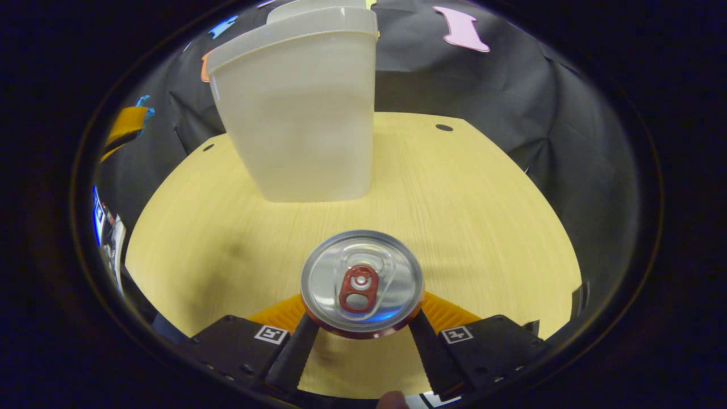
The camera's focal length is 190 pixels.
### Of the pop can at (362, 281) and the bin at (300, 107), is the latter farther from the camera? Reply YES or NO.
YES.

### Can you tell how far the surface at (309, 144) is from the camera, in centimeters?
18.1

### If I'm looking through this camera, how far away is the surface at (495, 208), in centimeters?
23.0

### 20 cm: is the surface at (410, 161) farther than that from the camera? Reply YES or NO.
YES.

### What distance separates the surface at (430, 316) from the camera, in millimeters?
88

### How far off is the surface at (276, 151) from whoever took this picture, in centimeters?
18.5

